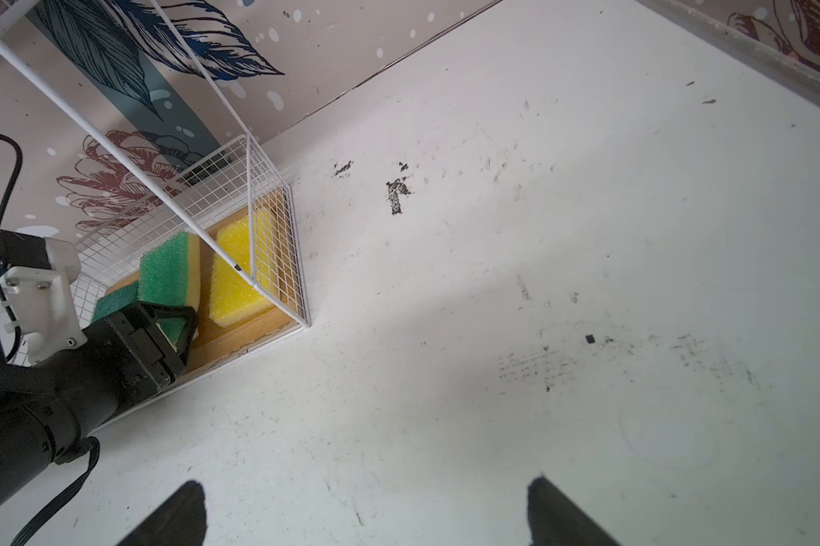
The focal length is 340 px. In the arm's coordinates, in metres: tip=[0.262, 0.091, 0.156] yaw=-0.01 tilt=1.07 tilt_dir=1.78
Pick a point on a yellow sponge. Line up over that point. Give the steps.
Yellow sponge: pixel (236, 299)
Going straight down, the gripper lands at: (456, 514)
Gap right in the picture: about -0.178 m
Gap up in the picture: about 0.172 m
Picture right, in the arm's axes = (cos(yaw), sin(yaw)) = (cos(-0.01), sin(-0.01)) = (1.000, -0.010)
Picture up, in the arm's axes = (-sin(yaw), cos(yaw)) = (0.010, 1.000)
Move = gap right * picture right + gap up * picture up = -0.178 * (1.000, -0.010) + 0.172 * (0.010, 1.000) = (-0.176, 0.174) m
Goal = tip + move = (0.262, 0.091) + (-0.176, 0.174) = (0.086, 0.265) m
Length of the move = sqrt((-0.176)^2 + 0.174^2) = 0.247 m
Lined up before the move (within 0.02 m)? 0.247 >= 0.02, so no
